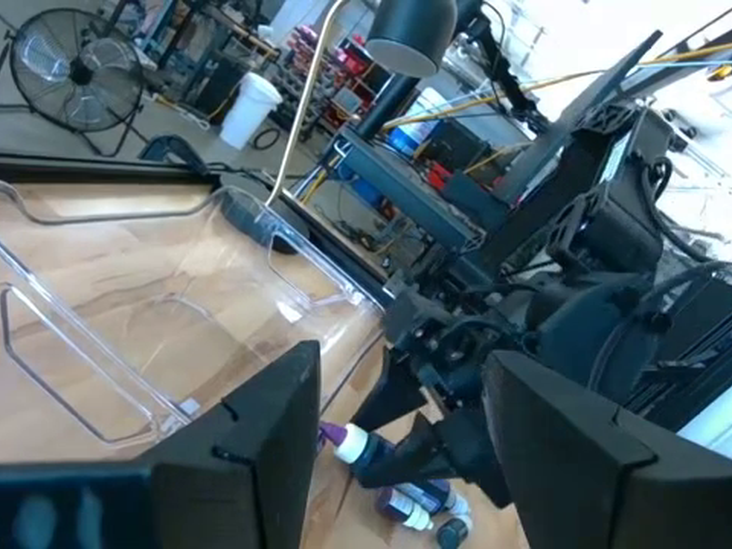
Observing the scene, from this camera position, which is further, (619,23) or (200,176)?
(619,23)

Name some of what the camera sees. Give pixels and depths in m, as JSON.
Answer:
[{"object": "tray", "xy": [214, 328], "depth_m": 0.434}]

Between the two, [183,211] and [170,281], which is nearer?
[170,281]

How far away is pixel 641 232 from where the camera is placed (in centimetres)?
35.8

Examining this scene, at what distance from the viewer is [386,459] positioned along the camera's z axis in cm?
35.9

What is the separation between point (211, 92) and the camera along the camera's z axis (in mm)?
3670

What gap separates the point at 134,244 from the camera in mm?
459

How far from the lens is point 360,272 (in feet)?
2.670

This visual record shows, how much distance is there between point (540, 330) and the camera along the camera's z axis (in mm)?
287

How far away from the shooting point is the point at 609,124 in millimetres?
501

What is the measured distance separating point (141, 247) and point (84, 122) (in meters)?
2.446

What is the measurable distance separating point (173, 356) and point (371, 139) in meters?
0.974

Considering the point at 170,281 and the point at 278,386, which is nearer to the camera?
the point at 278,386

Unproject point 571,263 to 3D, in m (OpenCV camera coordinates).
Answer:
(0.139, -0.008, 0.335)

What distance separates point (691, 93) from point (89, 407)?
15.693 ft

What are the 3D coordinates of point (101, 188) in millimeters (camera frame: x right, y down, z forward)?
(-270, -88, 500)

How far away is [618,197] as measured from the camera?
378mm

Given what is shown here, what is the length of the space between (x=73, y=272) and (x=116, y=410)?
0.443 feet
